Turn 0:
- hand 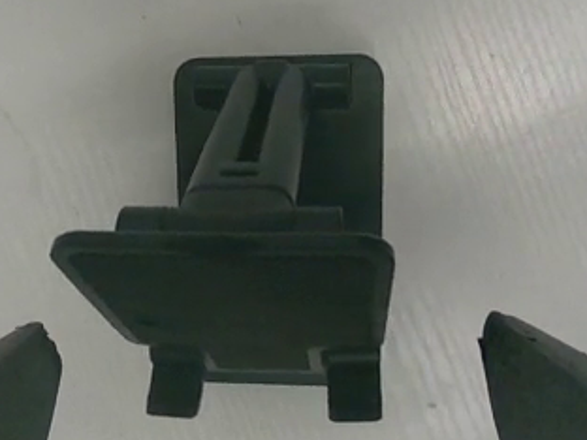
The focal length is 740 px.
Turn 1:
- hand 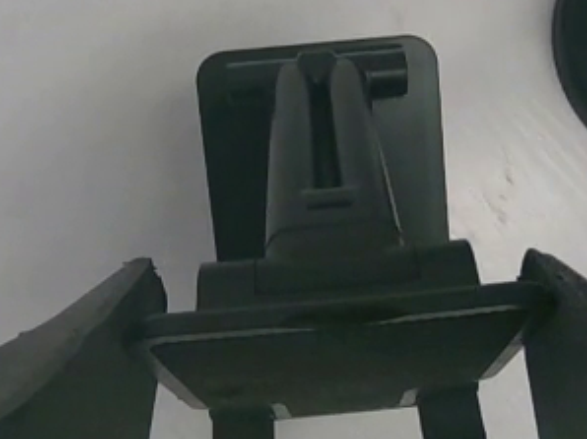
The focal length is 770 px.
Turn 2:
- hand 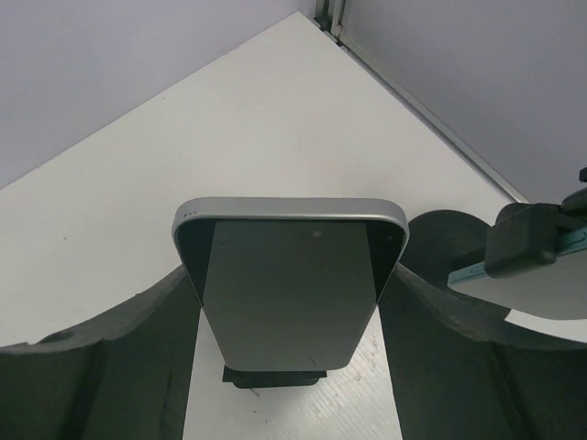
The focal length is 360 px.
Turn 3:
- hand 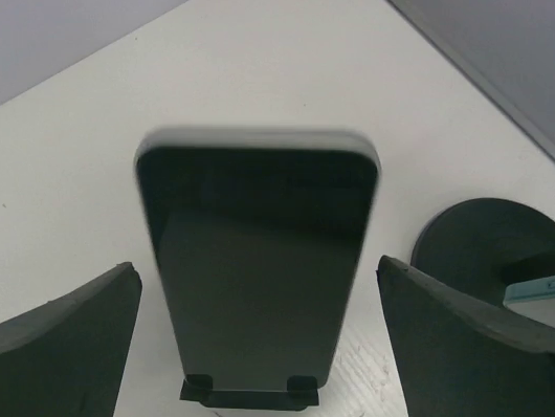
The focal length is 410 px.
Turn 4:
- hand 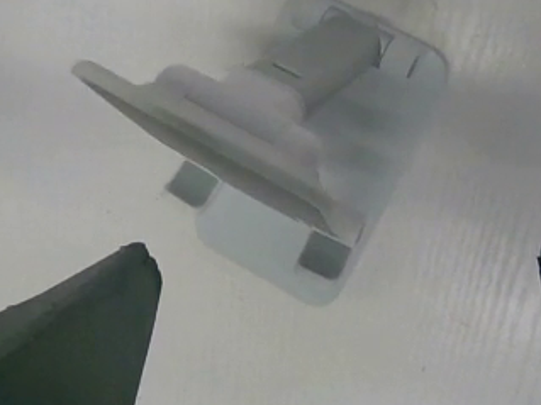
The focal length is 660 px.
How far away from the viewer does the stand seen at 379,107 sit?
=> Around 240 millimeters.
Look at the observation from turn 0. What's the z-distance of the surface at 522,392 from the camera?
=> Around 128 millimeters.
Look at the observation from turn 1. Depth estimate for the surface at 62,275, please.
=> Around 295 millimeters.
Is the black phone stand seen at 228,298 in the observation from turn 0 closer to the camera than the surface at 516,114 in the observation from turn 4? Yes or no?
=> Yes.
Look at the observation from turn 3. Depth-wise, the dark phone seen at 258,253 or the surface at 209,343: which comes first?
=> The dark phone seen at 258,253.
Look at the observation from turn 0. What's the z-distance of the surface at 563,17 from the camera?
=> Around 236 millimeters.
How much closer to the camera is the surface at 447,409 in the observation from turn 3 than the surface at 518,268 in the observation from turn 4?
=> 137 millimeters.
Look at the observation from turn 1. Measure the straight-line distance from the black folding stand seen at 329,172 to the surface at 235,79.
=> Around 87 millimeters.
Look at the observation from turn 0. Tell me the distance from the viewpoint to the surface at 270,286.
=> Around 156 millimeters.
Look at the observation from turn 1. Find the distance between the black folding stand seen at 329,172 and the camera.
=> Around 163 millimeters.
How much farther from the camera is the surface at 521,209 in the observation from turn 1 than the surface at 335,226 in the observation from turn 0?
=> 145 millimeters.
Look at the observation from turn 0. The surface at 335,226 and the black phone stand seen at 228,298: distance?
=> Around 29 millimeters.
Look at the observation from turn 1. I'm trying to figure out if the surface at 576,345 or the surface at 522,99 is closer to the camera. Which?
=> The surface at 576,345.
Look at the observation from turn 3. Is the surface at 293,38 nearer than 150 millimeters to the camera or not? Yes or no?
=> No.
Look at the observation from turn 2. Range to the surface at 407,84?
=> Around 436 millimeters.
